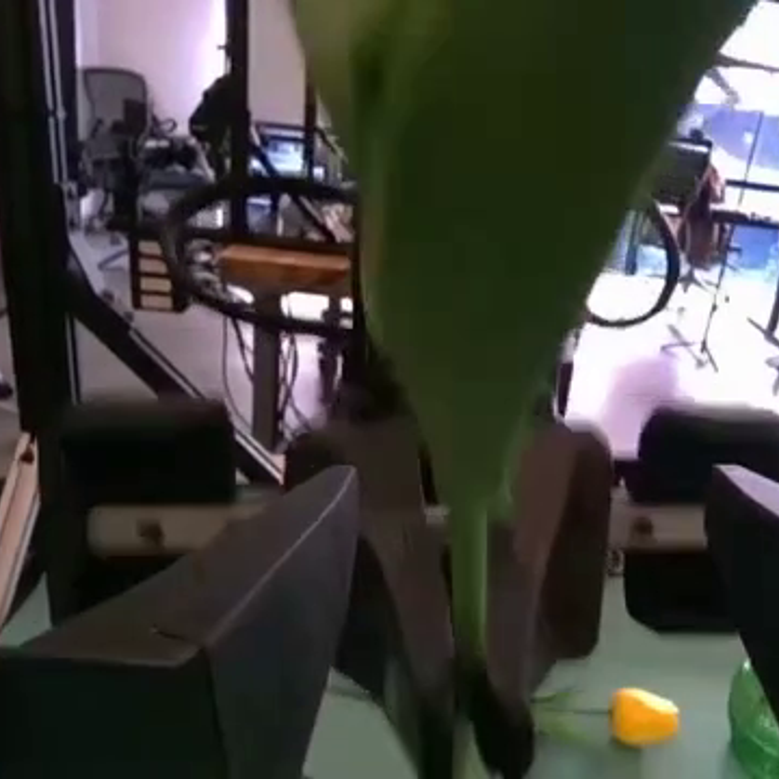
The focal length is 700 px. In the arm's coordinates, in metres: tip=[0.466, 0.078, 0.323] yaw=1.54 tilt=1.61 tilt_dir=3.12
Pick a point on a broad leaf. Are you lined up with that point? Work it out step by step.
Broad leaf: pixel (487, 197)
Going straight down, the gripper lands at: (529, 648)
Gap right in the picture ≈ -0.016 m
Gap up in the picture ≈ -0.012 m, ignoring height (the point only appears above the landing spot because of the viewpoint)
Picture right, in the arm's axes = (cos(yaw), sin(yaw)) = (cos(1.54), sin(1.54)) = (0.031, 1.000)
Picture up, in the arm's axes = (-sin(yaw), cos(yaw)) = (-1.000, 0.031)
Move = gap right × picture right + gap up × picture up = -0.016 × (0.031, 1.000) + (-0.012) × (-1.000, 0.031) = (0.012, -0.016) m
Target = tip + move = (0.466, 0.078) + (0.012, -0.016) = (0.478, 0.062) m
Distance to move = √(0.012² + (-0.016)²) = 0.02000 m
Lined up (within 0.02 m)? 0.02000 ≥ 0.02, so no
